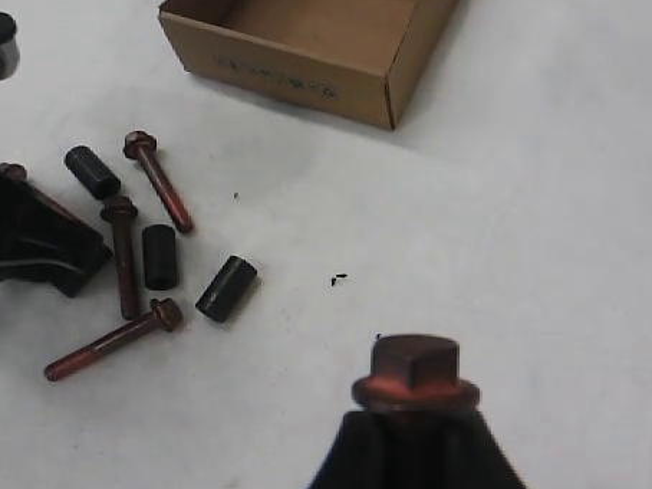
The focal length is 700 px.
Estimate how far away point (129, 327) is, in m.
0.372
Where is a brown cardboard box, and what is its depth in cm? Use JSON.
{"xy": [279, 72], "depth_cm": 41.9}
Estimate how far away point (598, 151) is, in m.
0.410
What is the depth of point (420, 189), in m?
0.407
